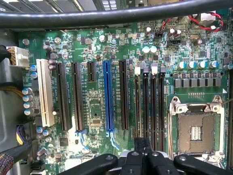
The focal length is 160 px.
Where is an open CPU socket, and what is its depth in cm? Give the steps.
Position in the image: (198, 129)
Endpoints: (177, 129), (223, 128)
Size in pixels = sqrt((223 - 177)^2 + (129 - 128)^2) = 46 px
Physical size ≈ 6.4 cm
Distance from the camera = focal length * physical size / size in pixels = 160 * 6.4 / 46 = 22.3 cm
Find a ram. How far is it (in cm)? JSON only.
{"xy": [138, 109], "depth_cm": 21.3}
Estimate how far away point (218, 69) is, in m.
0.21
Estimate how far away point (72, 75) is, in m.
0.20
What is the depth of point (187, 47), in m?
0.21
